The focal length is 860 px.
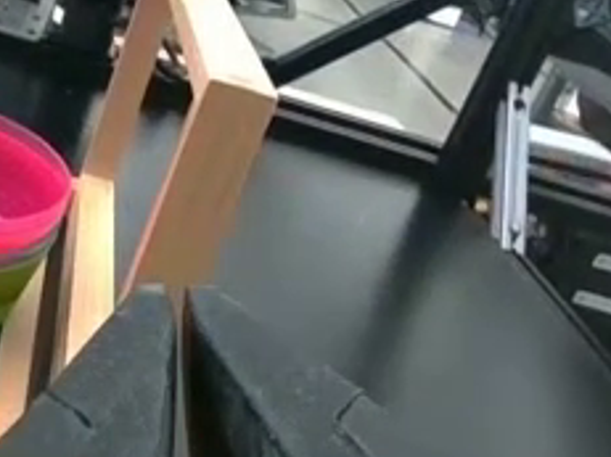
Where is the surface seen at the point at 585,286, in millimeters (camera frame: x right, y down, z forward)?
(259, 54, 911)

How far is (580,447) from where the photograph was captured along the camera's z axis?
19.41 inches

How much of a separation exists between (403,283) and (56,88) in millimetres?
300

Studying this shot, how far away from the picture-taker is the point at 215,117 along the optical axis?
20.8cm

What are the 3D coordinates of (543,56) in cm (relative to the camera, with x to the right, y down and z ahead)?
(20.1, -15.2, 80.8)

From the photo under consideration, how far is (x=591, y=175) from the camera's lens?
96.2 cm

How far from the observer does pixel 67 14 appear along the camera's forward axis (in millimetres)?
692

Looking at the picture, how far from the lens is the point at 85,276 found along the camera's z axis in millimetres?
391

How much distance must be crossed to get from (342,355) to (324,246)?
0.128m

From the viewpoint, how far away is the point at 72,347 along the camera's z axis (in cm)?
34.5

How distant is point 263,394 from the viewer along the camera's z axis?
0.250 ft

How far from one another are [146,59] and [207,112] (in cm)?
24.5

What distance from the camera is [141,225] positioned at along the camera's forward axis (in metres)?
0.511

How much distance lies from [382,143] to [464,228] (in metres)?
0.129

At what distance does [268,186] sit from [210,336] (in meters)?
0.566

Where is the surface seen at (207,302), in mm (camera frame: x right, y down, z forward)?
(-11, 8, 99)

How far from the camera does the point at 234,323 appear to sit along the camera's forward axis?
94 millimetres
